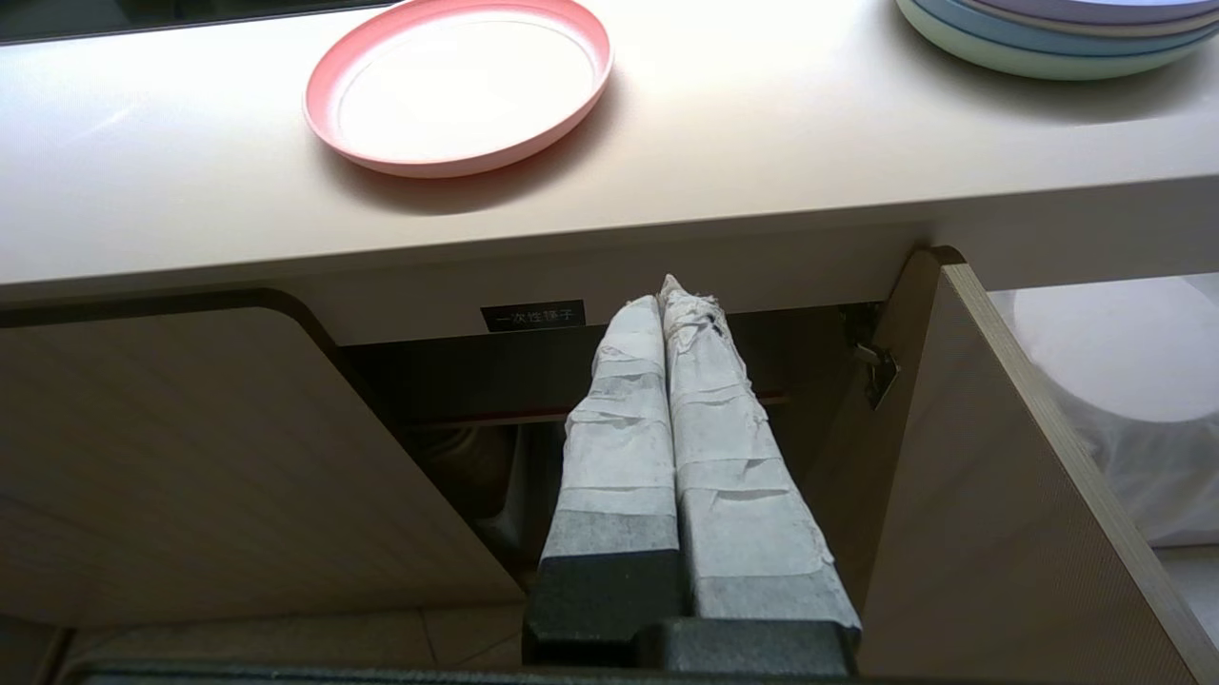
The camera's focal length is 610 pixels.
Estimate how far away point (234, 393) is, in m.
0.440
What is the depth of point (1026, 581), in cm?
32.5
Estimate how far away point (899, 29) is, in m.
0.410
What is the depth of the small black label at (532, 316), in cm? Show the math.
True size ≈ 6.6 cm
Endpoints: (484, 320), (584, 312)
Size in pixels = √((584 − 484)² + (320 − 312)²) = 100 px
Depth = focal length × true size / size in pixels = 610 × 6.6 / 100 = 40.3 cm
